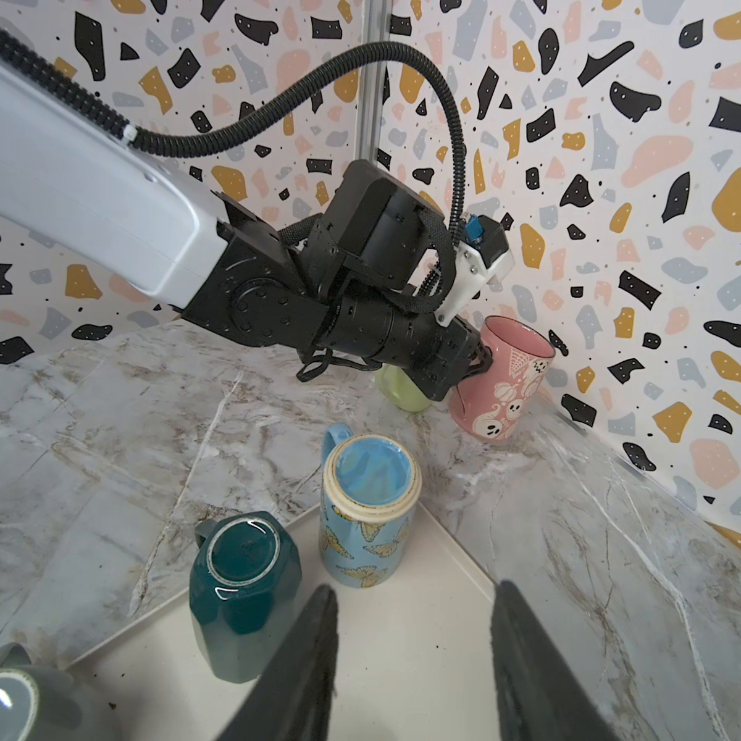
Quick check: fingertips to the cream plastic tray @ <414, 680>, along the approach axis, how far?
A) 6.2 cm
B) 13.6 cm
C) 2.8 cm
B
What distance along the pointing axis separates the jaws from the light blue mug @ <369, 467>?
A) 10.1 cm
B) 2.1 cm
C) 22.1 cm
D) 4.6 cm
C
Quick one: lateral offset from the jaws to the light blue mug @ <369, 467>?
A) 3.6 cm to the left
B) 3.6 cm to the right
A
In the wrist camera image, what side-to-side and up-down translation aligns the tool tip with the cream plastic tray?
A) 0.1 cm to the right, 28.3 cm up
B) 0.1 cm to the right, 28.3 cm down
B
By how much, and which way, is the pink mug @ <488, 399> off to the side of the gripper?
A) 8.5 cm to the left
B) 8.5 cm to the right
B
Ignoring left-right and up-down, how far ahead of the fingers along the tool axis is the pink mug @ <488, 399>?
A) 73.4 cm
B) 49.6 cm
C) 108.7 cm
D) 33.5 cm
D
